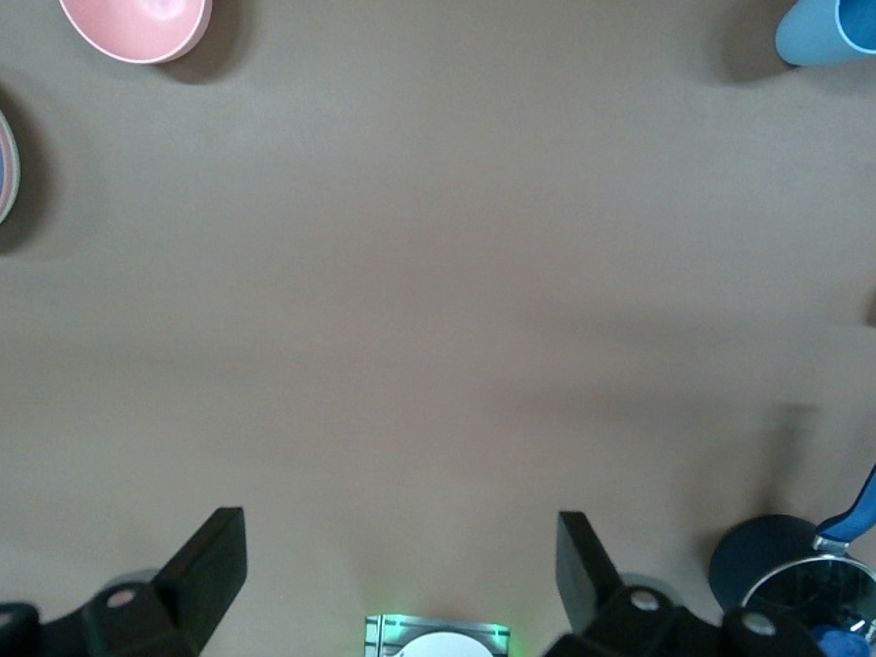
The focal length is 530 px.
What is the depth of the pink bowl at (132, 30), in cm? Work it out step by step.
True span ~ 11.4 cm
Opposite edges: (80, 32), (203, 32)
Apparent span = 203 - 80 = 123 px
Distance from the camera = focal length * true span / apparent span = 530 * 11.4 / 123 = 49.1 cm
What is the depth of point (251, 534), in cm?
68.3
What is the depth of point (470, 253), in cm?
57.4
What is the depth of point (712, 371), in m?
0.604
